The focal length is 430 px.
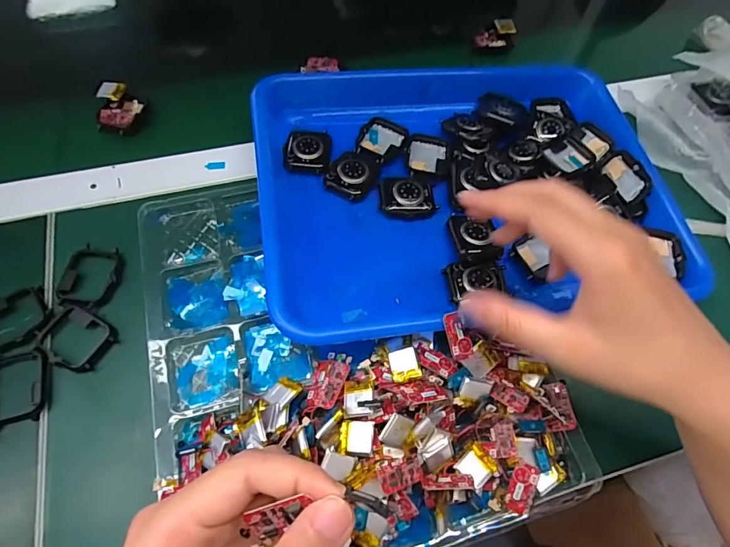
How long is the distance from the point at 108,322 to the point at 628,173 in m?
0.418

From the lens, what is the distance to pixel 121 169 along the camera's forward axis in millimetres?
366

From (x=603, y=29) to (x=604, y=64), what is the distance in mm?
69

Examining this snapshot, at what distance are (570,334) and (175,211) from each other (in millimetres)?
288

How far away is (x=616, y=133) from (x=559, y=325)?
260mm

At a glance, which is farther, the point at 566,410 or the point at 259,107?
the point at 259,107

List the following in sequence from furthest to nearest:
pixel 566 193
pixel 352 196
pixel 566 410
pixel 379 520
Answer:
pixel 352 196, pixel 566 410, pixel 379 520, pixel 566 193

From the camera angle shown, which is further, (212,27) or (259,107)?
(212,27)

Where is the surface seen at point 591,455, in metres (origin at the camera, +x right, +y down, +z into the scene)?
(0.143, 0.115, 0.273)

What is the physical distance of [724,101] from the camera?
0.386 m

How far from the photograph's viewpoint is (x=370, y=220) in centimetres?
32.8

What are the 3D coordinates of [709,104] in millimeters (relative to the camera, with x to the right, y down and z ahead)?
(313, -153, 392)

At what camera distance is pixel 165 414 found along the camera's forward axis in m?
0.272

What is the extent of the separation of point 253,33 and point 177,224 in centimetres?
81.8

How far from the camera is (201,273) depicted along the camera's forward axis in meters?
0.323

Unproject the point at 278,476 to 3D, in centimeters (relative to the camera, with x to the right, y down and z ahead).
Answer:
(-3.1, 7.3, 15.7)

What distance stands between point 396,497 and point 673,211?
0.305 meters

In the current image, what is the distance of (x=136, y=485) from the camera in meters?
0.274

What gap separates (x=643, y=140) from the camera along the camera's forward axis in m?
0.400

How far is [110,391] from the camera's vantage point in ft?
0.942

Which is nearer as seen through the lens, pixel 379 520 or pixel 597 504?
pixel 379 520

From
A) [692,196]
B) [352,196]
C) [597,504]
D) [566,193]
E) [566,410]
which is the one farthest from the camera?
[597,504]

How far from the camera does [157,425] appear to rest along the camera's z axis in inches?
10.50
